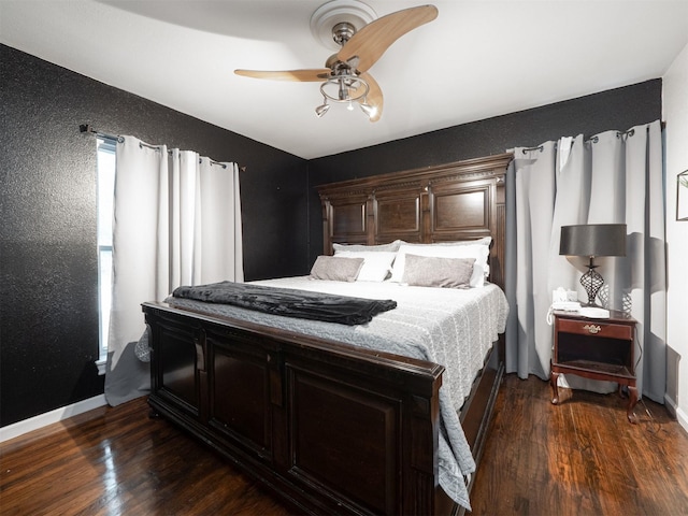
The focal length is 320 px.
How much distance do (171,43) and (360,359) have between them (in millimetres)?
2242

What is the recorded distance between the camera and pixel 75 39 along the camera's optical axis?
198 cm

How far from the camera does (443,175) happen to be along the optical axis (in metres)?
3.26

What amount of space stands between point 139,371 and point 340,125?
115 inches

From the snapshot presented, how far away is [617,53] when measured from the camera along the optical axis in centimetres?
212

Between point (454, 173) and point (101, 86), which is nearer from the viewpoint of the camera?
point (101, 86)

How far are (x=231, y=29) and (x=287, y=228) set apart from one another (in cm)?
252

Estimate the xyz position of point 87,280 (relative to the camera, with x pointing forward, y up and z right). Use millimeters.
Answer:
(2406, -166, -1929)

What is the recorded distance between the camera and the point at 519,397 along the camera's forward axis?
2.52 meters

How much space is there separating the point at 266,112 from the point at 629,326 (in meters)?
3.32

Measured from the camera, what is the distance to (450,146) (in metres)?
3.40

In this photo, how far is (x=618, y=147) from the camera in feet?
8.21

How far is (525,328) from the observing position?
290cm

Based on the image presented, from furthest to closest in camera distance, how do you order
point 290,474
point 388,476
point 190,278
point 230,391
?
point 190,278 → point 230,391 → point 290,474 → point 388,476

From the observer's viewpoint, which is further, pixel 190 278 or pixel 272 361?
pixel 190 278

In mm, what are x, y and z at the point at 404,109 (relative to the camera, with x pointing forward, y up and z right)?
(2949, 1373, 560)

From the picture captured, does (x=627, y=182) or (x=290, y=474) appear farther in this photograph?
(x=627, y=182)

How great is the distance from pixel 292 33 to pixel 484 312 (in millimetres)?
2107

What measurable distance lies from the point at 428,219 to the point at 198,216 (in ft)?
7.54

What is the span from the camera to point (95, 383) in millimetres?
2449

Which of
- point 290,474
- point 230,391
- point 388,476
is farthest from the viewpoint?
point 230,391

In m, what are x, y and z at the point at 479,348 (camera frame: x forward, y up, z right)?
(1.89, -0.54, 0.81)

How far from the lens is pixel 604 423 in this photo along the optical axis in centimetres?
212
